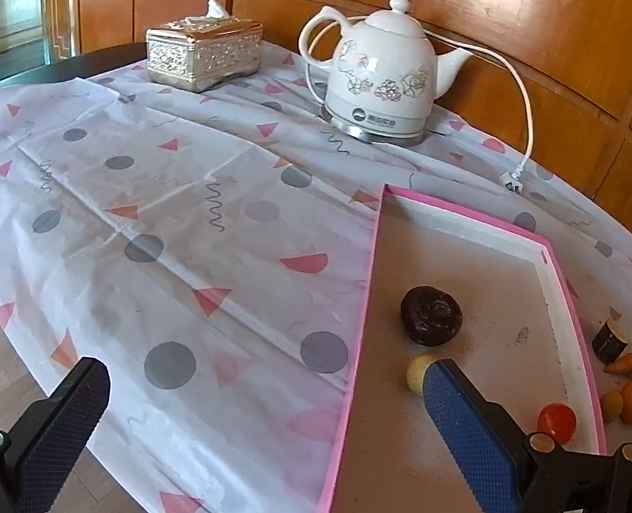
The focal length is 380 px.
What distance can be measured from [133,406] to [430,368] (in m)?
0.166

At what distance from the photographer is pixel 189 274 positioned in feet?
0.834

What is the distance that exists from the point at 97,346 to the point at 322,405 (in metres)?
0.144

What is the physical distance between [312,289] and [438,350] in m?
0.100

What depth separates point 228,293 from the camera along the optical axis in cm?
25.0

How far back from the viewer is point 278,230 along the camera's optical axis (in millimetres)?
312

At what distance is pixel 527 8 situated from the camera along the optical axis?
39.7 cm

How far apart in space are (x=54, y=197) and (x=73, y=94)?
300 millimetres

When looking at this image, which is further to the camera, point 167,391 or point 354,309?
point 354,309

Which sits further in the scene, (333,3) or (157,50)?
(333,3)

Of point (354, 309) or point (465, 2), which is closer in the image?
point (354, 309)

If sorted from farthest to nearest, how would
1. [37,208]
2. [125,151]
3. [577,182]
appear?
[577,182]
[125,151]
[37,208]

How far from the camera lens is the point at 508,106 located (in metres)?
0.496

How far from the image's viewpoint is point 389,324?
10.10 inches

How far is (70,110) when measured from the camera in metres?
0.420

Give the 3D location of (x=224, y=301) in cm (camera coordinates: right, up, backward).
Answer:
(-6.1, -3.0, -24.5)

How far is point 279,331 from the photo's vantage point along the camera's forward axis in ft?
0.778

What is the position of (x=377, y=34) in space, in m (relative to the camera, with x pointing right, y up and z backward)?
(0.086, 0.276, -0.412)

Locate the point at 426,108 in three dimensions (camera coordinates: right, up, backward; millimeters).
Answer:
(155, 197, -468)

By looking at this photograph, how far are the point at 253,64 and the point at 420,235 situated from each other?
1.473ft

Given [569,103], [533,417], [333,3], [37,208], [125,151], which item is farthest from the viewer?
[333,3]

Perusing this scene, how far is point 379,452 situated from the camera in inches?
7.42

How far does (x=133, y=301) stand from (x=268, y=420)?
0.117 metres
